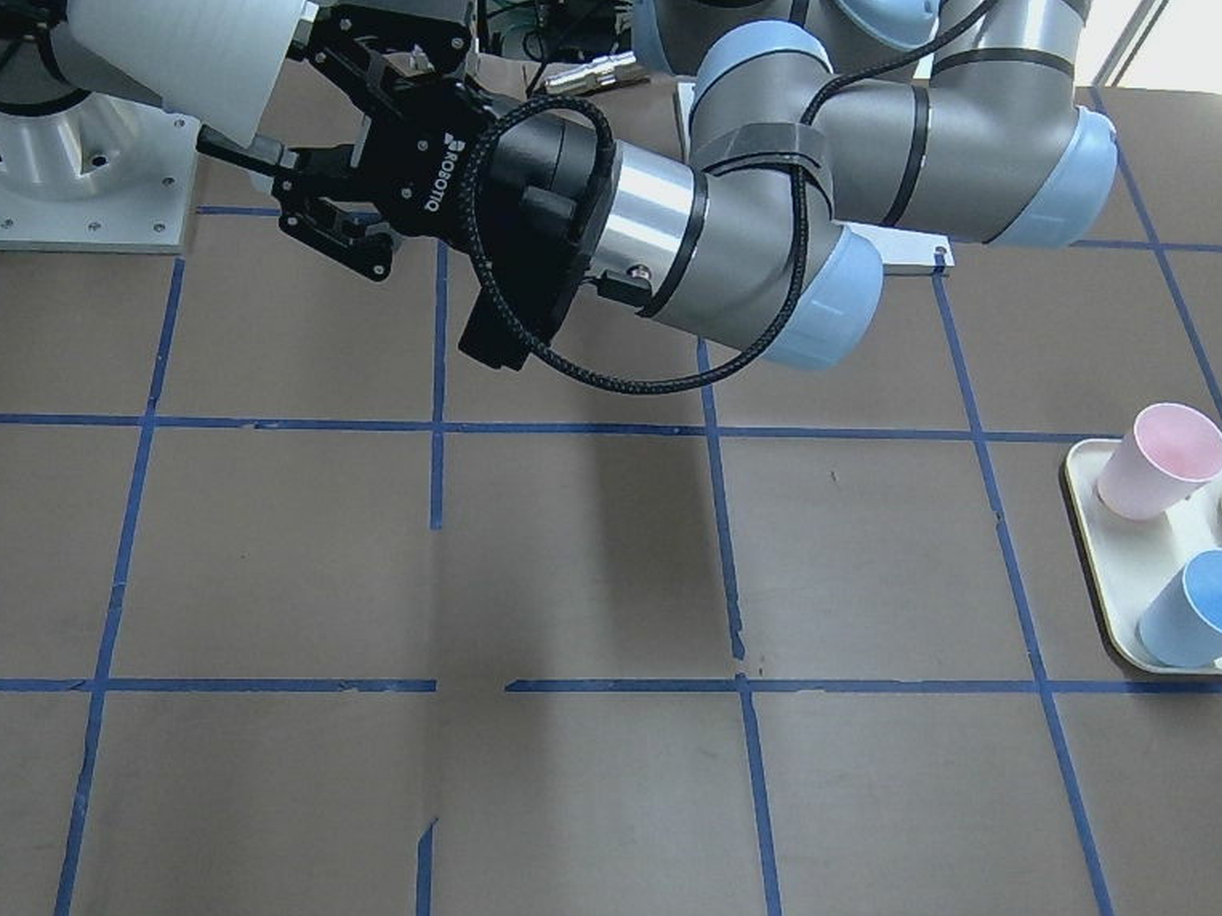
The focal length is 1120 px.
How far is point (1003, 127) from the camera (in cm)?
58.1
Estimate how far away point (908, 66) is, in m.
0.975
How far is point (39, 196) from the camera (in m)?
1.052
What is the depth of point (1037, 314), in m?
1.061
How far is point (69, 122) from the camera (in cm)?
101.6
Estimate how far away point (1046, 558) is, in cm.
93.7
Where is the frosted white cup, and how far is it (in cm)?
(204, 34), 44.8 cm
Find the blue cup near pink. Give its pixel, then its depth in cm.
(1221, 599), 87.6 cm
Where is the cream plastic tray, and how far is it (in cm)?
(1182, 591), 84.4 cm
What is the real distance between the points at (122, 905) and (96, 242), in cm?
60.5
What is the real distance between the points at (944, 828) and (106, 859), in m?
0.599
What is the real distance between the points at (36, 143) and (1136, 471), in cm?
99.8
